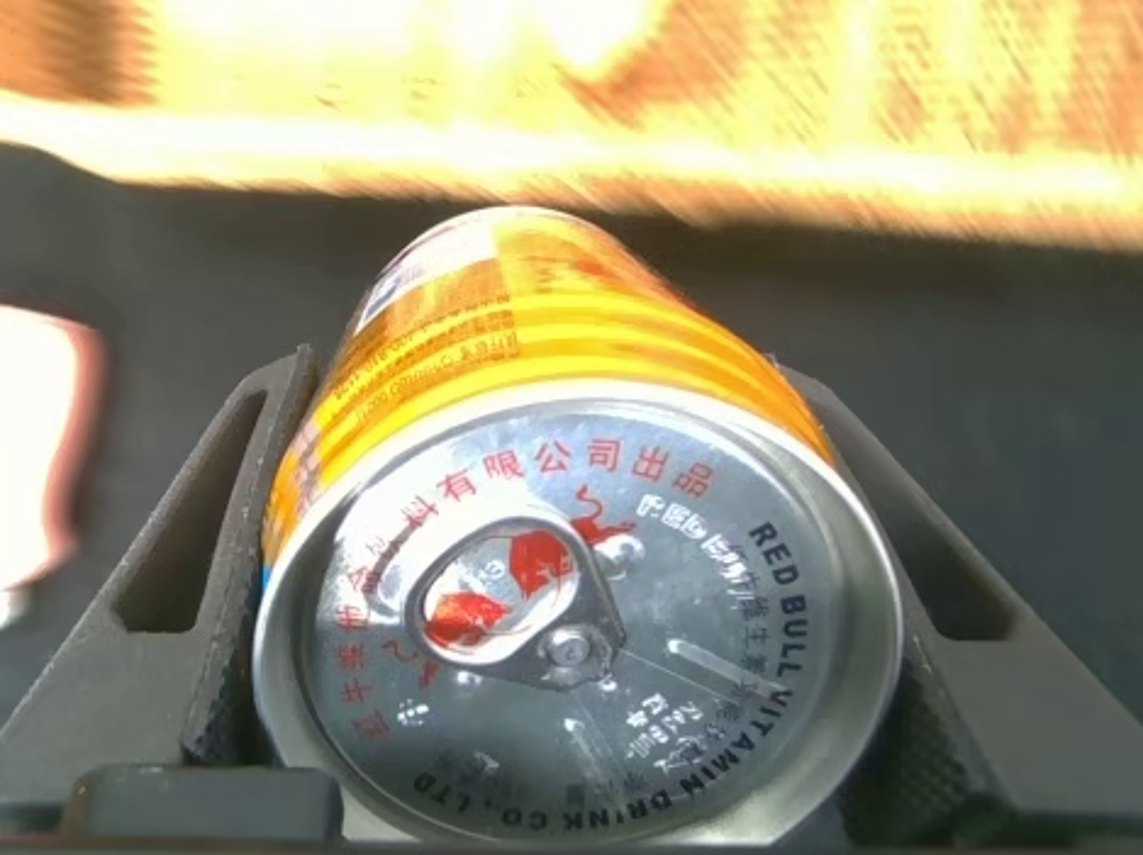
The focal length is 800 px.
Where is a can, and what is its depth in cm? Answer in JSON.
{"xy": [578, 624], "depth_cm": 8.4}
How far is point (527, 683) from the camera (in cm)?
8.7
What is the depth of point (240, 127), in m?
0.195
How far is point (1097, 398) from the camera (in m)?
0.238
